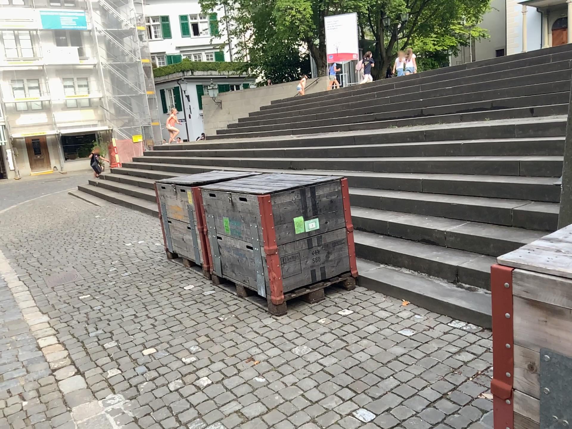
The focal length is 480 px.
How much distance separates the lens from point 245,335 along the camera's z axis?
10.8ft

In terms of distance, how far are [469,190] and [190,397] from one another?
3085 millimetres

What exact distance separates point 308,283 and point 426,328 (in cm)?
100

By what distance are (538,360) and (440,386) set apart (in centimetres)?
113

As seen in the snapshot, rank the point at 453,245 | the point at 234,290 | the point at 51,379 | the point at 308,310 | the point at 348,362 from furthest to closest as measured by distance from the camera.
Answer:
the point at 234,290, the point at 453,245, the point at 308,310, the point at 51,379, the point at 348,362

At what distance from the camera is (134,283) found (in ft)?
15.4

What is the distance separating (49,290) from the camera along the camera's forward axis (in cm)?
476

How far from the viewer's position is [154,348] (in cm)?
323

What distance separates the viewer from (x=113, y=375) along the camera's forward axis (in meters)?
2.93

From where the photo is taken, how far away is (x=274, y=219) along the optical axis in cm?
348

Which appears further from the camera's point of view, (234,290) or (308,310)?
(234,290)

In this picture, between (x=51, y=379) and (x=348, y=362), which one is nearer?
(x=348, y=362)

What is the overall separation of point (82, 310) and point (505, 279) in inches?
144

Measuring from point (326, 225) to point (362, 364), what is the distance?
1.26 m

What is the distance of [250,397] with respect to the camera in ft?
8.26

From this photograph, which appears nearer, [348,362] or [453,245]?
[348,362]

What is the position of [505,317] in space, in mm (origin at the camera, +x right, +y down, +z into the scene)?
(681, 312, 1446)

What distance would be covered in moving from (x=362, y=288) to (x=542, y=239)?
2.37 meters

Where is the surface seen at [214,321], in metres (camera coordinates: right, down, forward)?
(-0.50, 0.80, 3.57)

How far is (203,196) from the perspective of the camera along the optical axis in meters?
4.28

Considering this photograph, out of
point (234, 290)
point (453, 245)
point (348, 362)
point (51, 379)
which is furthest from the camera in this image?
point (234, 290)

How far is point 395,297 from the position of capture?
3.61 m

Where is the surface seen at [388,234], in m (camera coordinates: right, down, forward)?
(1.02, 0.19, 4.52)
